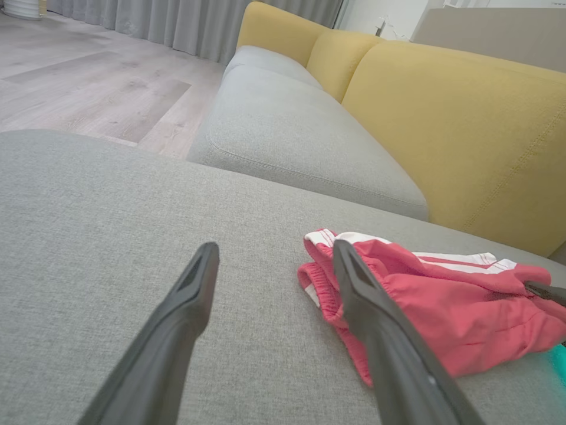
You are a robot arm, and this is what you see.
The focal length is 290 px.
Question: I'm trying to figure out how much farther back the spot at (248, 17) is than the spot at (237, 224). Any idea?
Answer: About 2.176 m.

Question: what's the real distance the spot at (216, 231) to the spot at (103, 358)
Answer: About 0.138 m.

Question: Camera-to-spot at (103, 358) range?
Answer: About 0.152 m.

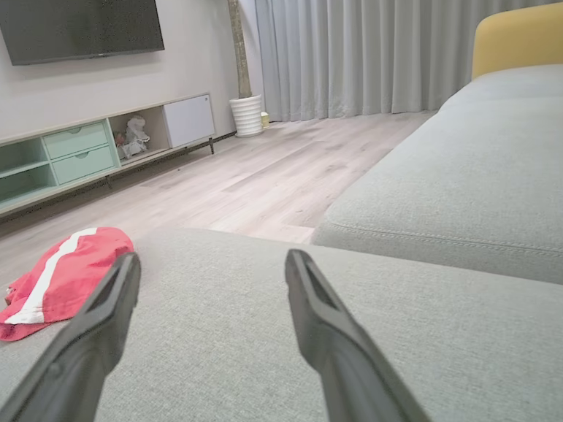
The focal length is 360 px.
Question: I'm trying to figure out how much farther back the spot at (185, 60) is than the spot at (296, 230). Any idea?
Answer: About 1.714 m.

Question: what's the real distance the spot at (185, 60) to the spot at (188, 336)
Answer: About 3.249 m.

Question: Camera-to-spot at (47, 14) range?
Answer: About 1.984 m.

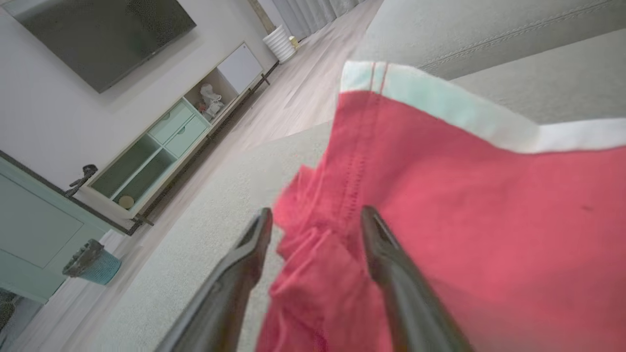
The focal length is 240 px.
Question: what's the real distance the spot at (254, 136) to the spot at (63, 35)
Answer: About 1.530 m.

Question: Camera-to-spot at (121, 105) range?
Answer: About 1.947 m.

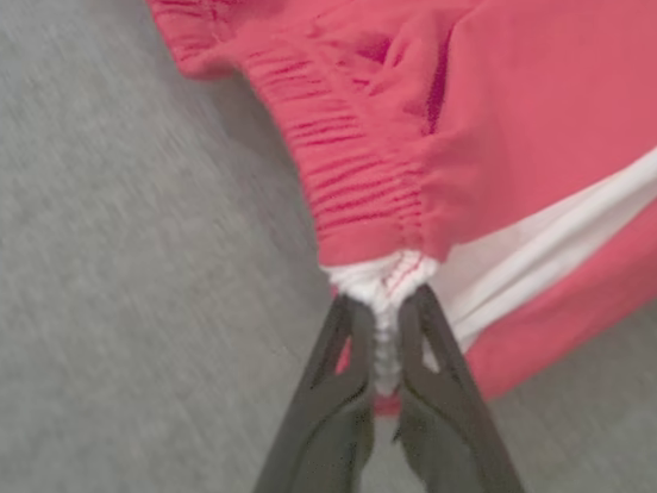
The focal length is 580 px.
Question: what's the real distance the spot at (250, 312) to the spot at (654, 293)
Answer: About 0.096 m.

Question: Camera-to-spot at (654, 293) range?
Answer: About 0.131 m.

